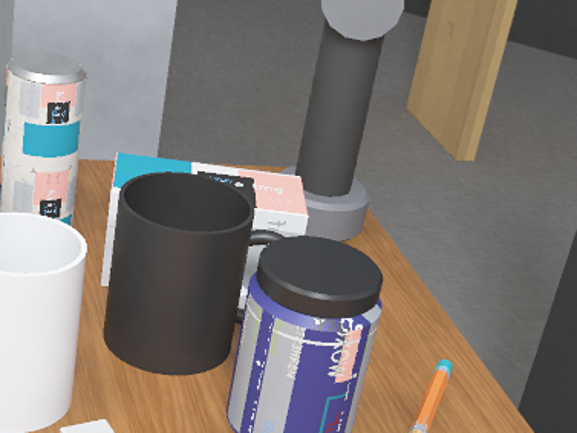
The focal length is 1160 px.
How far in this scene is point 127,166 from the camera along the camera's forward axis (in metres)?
0.820

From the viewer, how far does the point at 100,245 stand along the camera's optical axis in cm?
86.5

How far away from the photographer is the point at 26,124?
796 millimetres

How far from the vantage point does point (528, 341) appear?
6.918 feet

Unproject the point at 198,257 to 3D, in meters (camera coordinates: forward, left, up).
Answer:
(0.695, 0.054, -0.025)

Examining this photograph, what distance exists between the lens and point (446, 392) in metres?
0.767

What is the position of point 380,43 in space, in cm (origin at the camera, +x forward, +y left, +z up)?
(88.4, -7.0, 13.1)

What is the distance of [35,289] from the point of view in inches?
24.22

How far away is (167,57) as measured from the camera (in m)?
2.218

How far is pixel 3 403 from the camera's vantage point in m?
0.643

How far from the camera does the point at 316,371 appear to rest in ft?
2.099
